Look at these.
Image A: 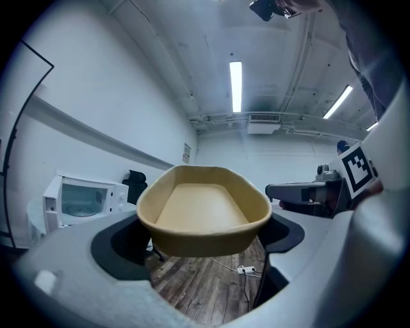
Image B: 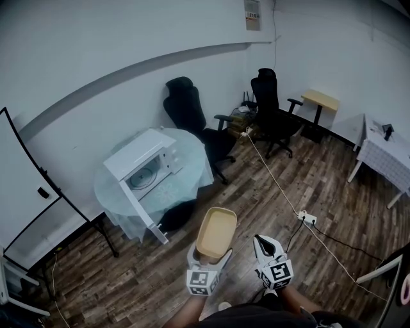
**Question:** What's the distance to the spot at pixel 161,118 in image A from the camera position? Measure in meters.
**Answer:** I'd estimate 1.76 m.

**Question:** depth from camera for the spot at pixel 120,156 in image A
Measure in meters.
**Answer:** Estimated at 1.14 m.

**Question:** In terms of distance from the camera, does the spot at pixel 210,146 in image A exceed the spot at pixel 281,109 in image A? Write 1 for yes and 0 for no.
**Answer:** 1

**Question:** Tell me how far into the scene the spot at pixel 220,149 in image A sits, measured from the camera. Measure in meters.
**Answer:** It's roughly 3.38 m from the lens.

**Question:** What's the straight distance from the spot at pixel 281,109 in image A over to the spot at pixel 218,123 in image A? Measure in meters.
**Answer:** About 2.01 m.

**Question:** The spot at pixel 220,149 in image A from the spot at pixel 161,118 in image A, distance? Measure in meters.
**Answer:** Roughly 2.20 m.

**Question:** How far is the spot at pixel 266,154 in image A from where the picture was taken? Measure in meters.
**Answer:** Around 2.96 m.

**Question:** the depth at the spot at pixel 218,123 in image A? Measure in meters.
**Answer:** 2.98 m or so.

